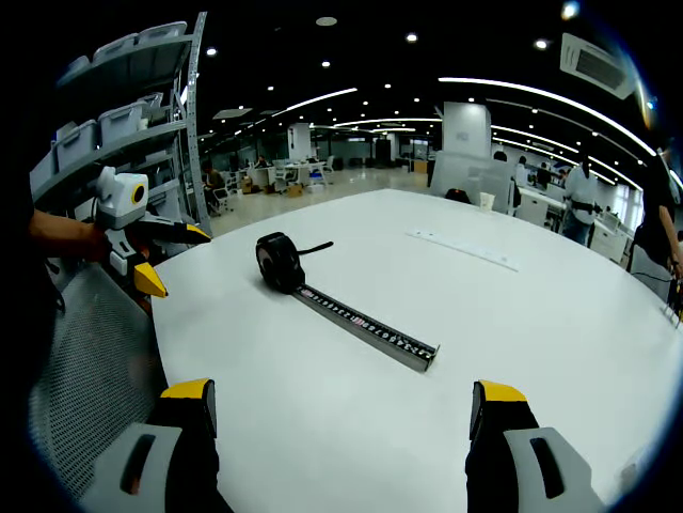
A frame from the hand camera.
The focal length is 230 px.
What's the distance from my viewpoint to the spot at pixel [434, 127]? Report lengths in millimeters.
4482 millimeters
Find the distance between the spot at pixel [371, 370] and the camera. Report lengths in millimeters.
223 millimeters
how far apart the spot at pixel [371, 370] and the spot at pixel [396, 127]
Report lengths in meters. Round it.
6.09 meters
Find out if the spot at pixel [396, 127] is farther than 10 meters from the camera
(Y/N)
N
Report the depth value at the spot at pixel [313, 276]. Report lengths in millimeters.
395 millimeters
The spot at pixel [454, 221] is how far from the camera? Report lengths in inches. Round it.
26 inches
